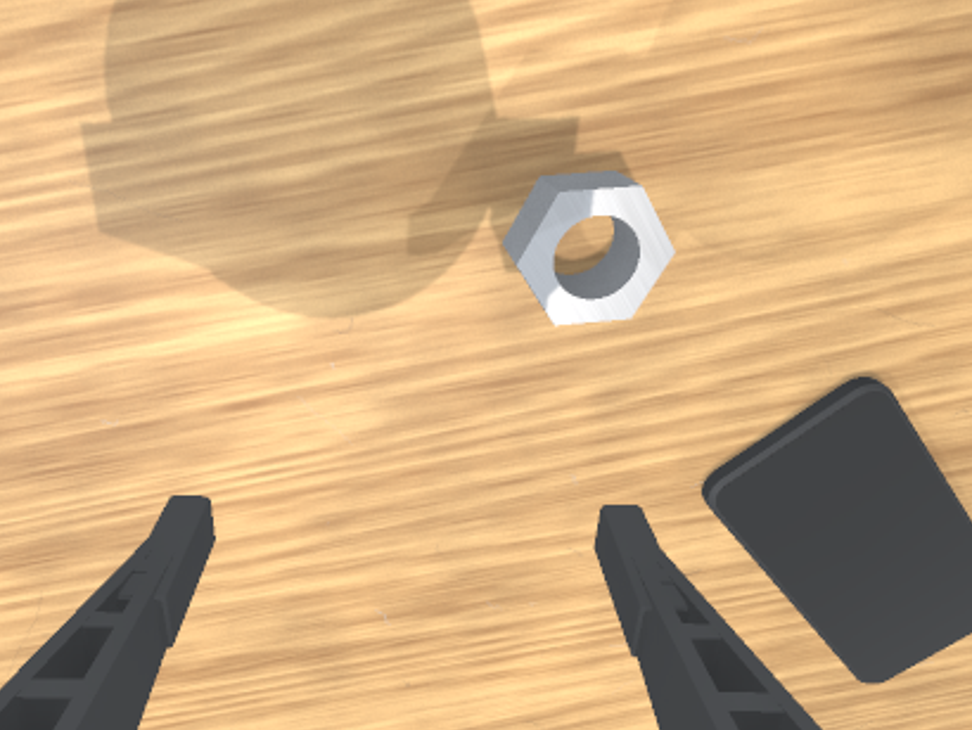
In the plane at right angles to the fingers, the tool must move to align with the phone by 6.7in to the right and 3.4in down.
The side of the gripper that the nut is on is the right.
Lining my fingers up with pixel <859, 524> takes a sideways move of 6.6in to the right.
